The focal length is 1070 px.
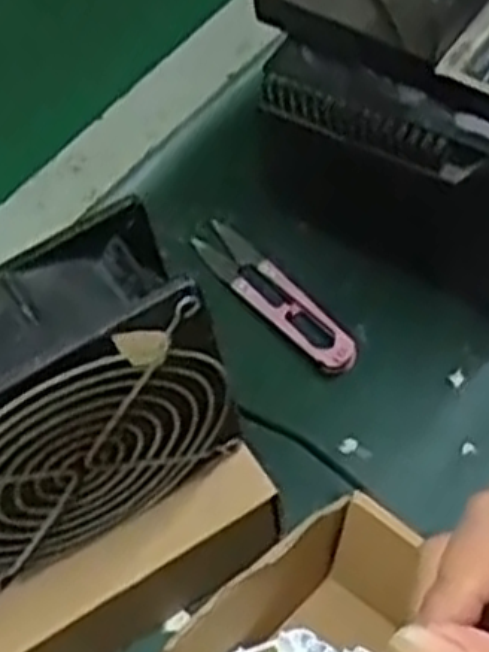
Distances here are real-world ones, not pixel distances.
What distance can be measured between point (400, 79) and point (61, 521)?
233 mm

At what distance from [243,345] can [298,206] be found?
7.1 centimetres

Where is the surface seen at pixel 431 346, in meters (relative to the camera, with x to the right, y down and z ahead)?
(0.088, 0.010, 0.505)

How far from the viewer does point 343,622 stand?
1.439ft

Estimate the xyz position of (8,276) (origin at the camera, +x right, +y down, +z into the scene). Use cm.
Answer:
(-7.0, -1.4, 32.6)

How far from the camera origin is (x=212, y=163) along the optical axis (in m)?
0.529

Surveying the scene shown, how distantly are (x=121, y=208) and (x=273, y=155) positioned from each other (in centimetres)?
18.4

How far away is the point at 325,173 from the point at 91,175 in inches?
5.40

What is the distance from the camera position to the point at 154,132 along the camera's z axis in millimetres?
585

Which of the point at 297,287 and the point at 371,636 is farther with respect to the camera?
the point at 297,287

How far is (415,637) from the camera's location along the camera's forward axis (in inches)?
10.12

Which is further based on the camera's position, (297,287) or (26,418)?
(297,287)

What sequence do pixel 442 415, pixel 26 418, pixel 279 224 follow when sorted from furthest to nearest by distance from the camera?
pixel 279 224 → pixel 442 415 → pixel 26 418

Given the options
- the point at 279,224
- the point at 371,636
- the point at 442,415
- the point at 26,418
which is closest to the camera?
the point at 26,418

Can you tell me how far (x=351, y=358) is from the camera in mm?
493

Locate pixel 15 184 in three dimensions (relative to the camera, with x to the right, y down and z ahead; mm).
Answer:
(-116, -70, 562)

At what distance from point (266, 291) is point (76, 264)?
0.189 meters

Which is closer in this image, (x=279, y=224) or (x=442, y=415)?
(x=442, y=415)

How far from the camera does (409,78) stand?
0.464 metres

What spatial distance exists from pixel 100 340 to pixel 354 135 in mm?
201

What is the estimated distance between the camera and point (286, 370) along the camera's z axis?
499 millimetres

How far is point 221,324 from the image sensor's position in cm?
52.3

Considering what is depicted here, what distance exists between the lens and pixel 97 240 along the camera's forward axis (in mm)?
341
